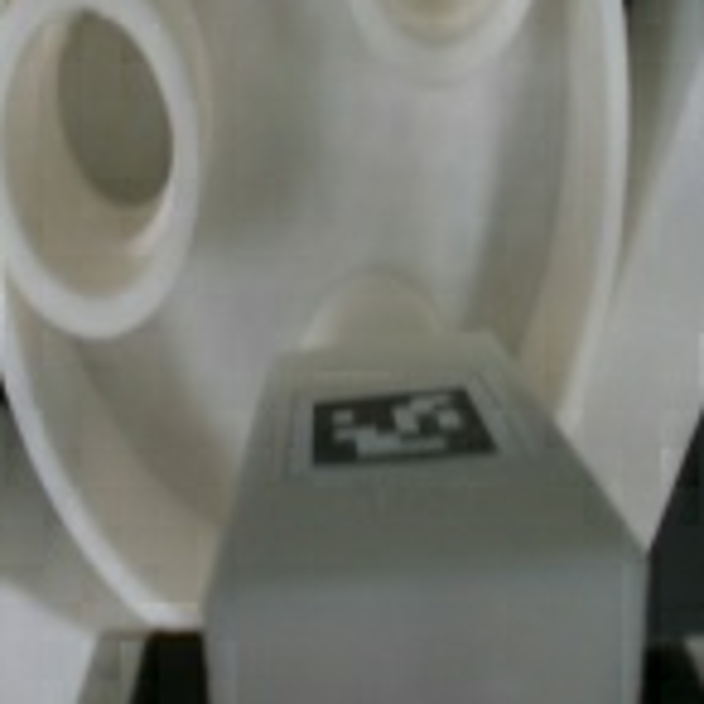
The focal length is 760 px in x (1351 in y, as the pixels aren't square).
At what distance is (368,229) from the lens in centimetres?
14.6

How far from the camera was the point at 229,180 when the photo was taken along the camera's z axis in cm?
14.2

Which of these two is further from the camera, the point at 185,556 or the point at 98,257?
the point at 185,556

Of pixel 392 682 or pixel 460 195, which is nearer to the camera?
pixel 392 682

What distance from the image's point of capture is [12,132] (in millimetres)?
116

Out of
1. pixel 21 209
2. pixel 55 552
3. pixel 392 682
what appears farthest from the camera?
pixel 55 552

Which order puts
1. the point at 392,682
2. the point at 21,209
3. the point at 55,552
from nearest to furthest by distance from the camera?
the point at 392,682, the point at 21,209, the point at 55,552

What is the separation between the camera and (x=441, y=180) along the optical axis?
0.14 meters

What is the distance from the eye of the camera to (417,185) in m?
0.14

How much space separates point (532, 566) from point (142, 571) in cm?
9.4

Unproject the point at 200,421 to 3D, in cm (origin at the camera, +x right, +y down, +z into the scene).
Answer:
(-3.0, 0.8, 15.2)

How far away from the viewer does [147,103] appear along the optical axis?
0.14 m

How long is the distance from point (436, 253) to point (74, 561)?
0.07m

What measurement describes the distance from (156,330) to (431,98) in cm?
5.8

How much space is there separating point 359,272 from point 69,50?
2.24 inches

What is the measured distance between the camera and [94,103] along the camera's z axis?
0.14 m

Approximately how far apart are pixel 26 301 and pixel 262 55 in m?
0.05

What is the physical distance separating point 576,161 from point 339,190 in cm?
4.3

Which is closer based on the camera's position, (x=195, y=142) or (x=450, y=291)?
(x=195, y=142)

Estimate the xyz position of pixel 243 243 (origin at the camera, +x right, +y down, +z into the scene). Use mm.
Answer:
(-21, -12, 145)

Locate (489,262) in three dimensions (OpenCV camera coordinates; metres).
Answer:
(0.027, -0.010, 0.146)

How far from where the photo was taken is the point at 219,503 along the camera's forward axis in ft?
0.51

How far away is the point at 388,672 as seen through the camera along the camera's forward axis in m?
0.07
